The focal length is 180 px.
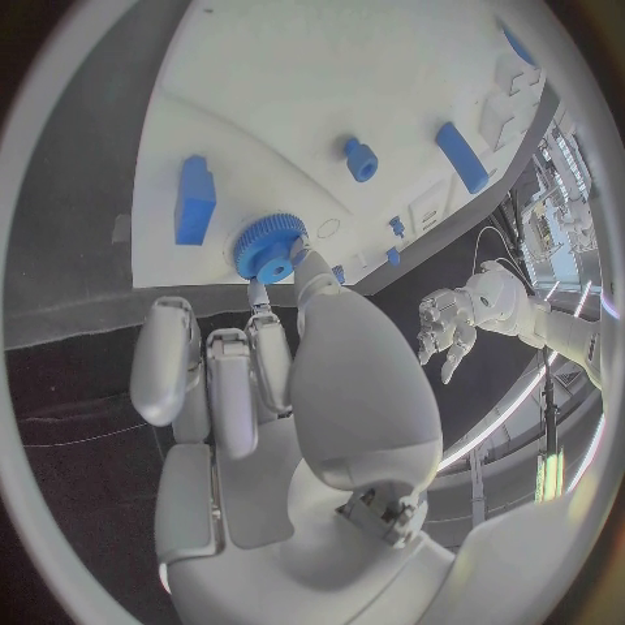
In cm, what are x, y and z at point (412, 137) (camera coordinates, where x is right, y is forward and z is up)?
(6.1, 7.2, 8.1)

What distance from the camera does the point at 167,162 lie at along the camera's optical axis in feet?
0.160

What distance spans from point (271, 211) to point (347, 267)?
0.624ft

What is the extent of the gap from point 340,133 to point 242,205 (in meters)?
0.061

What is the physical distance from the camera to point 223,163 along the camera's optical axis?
6.4 cm

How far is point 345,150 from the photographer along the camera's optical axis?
2.75 inches

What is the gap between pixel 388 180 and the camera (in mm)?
105

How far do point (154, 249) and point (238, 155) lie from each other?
69mm

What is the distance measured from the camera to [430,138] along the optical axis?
74 mm

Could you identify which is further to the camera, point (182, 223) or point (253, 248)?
point (253, 248)

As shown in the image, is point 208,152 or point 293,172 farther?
point 293,172

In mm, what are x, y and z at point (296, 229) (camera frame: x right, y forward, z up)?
(-7, 113, 44)

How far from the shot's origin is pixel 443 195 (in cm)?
16.8

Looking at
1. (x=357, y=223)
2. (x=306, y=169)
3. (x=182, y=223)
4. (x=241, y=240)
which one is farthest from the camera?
(x=357, y=223)

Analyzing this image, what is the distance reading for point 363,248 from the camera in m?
0.233

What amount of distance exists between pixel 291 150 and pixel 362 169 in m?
0.033

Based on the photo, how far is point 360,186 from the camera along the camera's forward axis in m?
0.101

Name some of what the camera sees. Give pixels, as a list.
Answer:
- gear (271,246)
